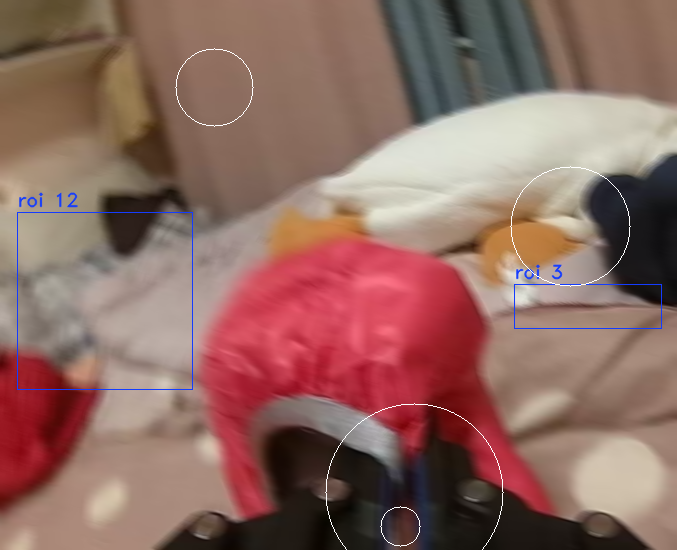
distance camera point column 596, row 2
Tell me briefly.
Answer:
Around 64.7 cm.
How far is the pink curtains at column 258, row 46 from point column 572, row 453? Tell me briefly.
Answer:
About 136.4 cm apart.
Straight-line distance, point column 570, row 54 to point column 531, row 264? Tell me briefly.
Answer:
Looks like 74.4 cm.
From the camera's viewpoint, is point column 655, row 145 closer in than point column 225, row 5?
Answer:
yes
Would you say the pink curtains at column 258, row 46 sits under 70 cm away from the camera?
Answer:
no
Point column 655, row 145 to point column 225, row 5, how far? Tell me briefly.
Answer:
About 136.2 cm, straight-line.
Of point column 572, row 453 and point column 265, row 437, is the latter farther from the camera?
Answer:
no
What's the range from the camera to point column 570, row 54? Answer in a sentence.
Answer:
The depth is 74.4 cm.
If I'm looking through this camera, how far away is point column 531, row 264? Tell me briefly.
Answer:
36.3 cm, roughly.
